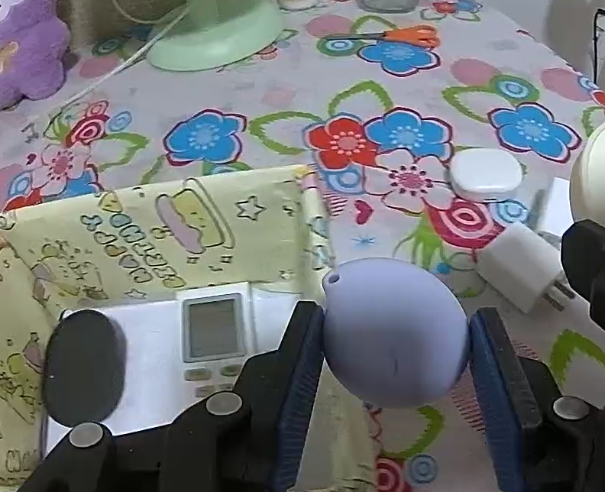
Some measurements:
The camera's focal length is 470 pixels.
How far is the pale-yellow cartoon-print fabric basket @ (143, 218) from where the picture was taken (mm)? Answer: 232 mm.
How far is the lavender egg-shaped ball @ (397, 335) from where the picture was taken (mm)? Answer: 110 mm.
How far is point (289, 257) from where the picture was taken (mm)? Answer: 261 mm.
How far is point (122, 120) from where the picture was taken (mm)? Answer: 435 mm.
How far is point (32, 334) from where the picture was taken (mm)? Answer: 249 mm.
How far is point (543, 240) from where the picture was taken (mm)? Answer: 265 mm.
